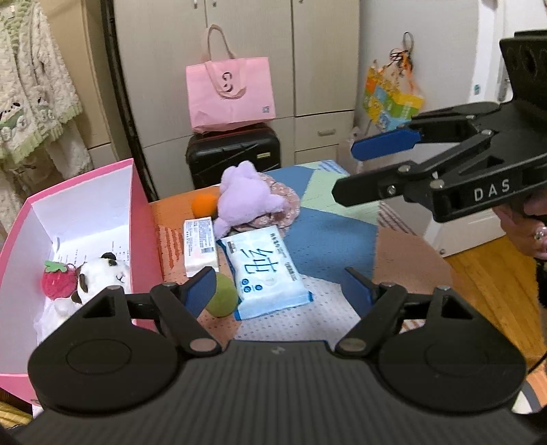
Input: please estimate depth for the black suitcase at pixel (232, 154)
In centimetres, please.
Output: Approx. 88.5 cm.
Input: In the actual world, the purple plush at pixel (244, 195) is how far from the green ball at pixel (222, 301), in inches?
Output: Approx. 5.6 in.
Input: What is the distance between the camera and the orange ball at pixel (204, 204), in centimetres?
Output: Approx. 34.9 cm.
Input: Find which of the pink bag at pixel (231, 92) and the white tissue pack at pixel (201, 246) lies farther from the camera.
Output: The pink bag.
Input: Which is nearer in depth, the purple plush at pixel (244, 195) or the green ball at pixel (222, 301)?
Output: The green ball.
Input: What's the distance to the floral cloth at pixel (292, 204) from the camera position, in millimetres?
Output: Approx. 362 mm.
